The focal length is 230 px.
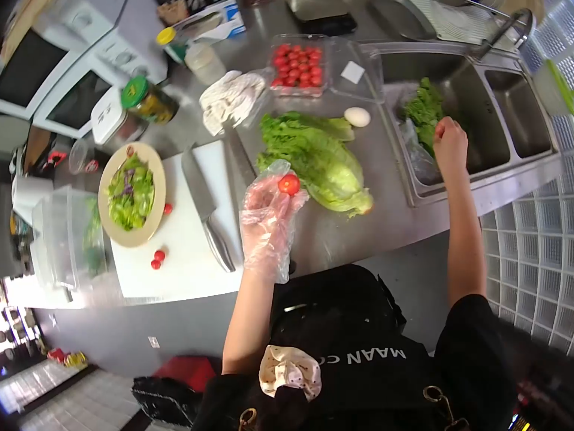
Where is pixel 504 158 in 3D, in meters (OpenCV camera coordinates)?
(0.635, -0.164, 0.430)

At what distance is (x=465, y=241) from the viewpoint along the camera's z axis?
294 millimetres

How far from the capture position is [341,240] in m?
0.46

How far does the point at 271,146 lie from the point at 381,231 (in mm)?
283

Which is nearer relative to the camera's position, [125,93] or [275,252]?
[275,252]

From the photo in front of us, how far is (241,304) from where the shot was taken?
1.049 ft

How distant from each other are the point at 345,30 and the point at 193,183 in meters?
0.54

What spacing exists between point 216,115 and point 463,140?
0.51m

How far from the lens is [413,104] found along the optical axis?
0.57 metres

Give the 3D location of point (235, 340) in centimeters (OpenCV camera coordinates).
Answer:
(-8.3, 19.5, 31.8)

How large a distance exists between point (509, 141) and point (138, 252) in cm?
106.5

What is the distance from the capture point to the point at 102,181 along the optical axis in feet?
1.53

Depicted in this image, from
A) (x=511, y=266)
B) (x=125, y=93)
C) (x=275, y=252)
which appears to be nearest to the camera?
(x=275, y=252)

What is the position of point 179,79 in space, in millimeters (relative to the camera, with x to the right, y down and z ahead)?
(-303, -373, 510)

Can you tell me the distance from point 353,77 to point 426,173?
13.79 inches

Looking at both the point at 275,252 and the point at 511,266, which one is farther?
the point at 511,266

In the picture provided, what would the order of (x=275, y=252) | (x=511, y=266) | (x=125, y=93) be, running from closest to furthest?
(x=275, y=252), (x=125, y=93), (x=511, y=266)

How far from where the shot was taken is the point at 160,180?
0.46 metres

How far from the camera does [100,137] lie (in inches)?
15.99

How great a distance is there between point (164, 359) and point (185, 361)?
26.3 centimetres

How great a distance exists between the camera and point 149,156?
463mm

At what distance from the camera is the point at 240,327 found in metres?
0.32
